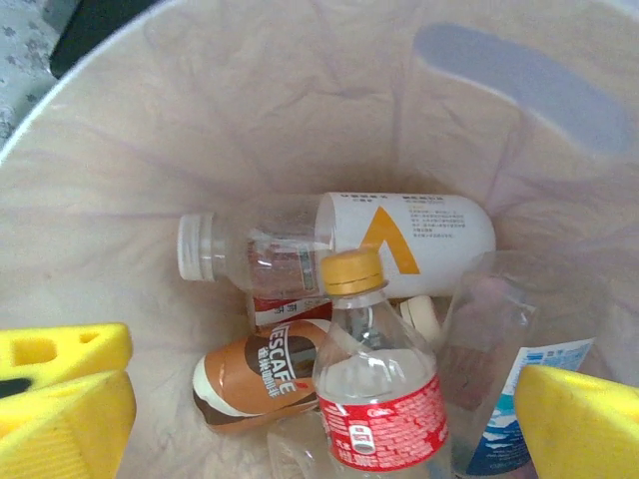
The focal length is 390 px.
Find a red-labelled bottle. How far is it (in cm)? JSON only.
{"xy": [374, 384], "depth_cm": 16.9}
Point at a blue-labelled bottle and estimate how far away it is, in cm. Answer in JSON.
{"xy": [504, 405], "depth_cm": 17.9}
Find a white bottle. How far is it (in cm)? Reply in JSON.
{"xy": [409, 239], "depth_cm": 21.8}
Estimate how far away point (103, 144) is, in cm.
16.8
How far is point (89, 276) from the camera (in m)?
0.190
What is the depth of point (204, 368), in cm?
25.5
